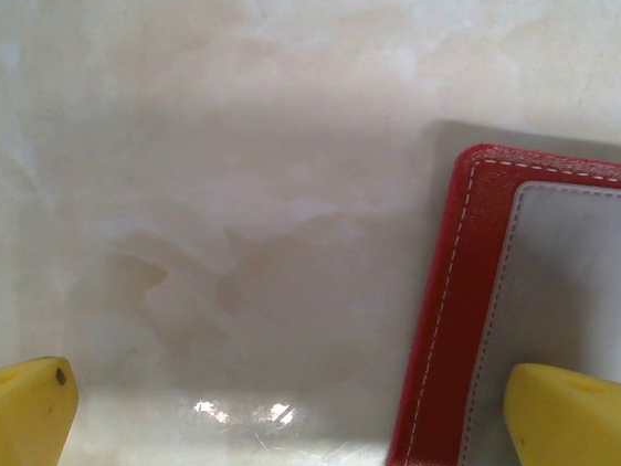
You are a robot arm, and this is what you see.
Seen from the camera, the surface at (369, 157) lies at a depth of 3.7 in.
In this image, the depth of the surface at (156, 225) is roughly 3.8 in.
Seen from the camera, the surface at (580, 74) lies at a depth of 3.7 in.
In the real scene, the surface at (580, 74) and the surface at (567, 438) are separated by 2.8 in, point to point.
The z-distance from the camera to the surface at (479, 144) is 3.7 in.
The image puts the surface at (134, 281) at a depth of 3.8 in.
